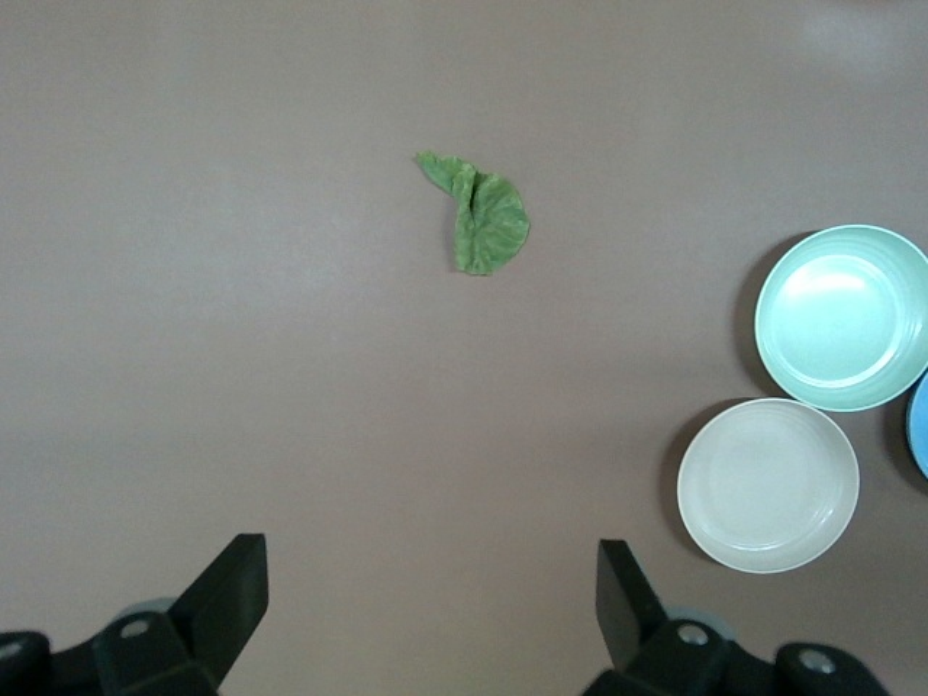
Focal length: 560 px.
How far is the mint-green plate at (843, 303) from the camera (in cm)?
59.3
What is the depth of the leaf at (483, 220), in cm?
59.0
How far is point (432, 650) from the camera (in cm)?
65.8
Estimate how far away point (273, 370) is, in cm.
63.0
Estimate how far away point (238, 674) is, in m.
0.67
